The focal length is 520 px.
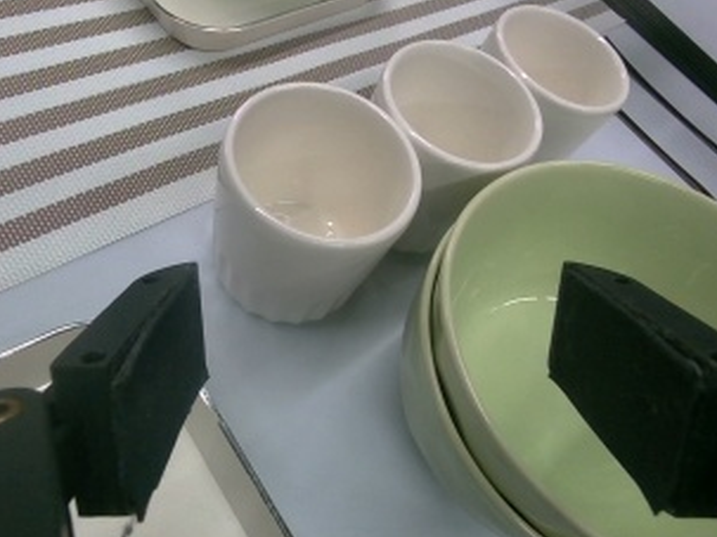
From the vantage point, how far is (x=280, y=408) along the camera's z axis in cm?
18.5

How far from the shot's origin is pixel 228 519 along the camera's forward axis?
159 millimetres

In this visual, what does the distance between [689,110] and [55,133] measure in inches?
15.30

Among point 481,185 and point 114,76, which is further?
point 114,76

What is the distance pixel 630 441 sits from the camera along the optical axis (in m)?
0.083

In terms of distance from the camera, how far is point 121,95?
223 millimetres

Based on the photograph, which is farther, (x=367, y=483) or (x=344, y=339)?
(x=344, y=339)

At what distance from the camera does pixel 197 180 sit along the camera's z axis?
0.216 m

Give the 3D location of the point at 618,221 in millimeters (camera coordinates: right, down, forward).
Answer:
(91, -17, 185)

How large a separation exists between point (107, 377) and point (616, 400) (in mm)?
78

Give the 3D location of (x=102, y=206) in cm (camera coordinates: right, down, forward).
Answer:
(-10.1, -2.4, 19.7)

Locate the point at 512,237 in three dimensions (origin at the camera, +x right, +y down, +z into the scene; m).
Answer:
(0.053, -0.011, 0.181)

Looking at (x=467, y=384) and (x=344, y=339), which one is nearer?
(x=467, y=384)

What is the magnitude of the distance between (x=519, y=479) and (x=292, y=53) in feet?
0.761

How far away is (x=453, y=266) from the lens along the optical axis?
0.459 feet

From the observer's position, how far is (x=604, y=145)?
0.314 m

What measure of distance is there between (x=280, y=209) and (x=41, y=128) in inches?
4.12

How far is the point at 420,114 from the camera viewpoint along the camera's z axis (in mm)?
226

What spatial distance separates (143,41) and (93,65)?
0.093ft

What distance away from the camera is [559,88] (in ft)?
0.833

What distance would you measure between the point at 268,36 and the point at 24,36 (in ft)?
0.374

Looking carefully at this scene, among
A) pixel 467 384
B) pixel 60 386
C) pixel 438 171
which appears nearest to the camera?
pixel 60 386

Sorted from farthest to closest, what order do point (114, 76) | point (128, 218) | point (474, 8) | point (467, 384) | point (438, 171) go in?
point (474, 8), point (114, 76), point (128, 218), point (438, 171), point (467, 384)
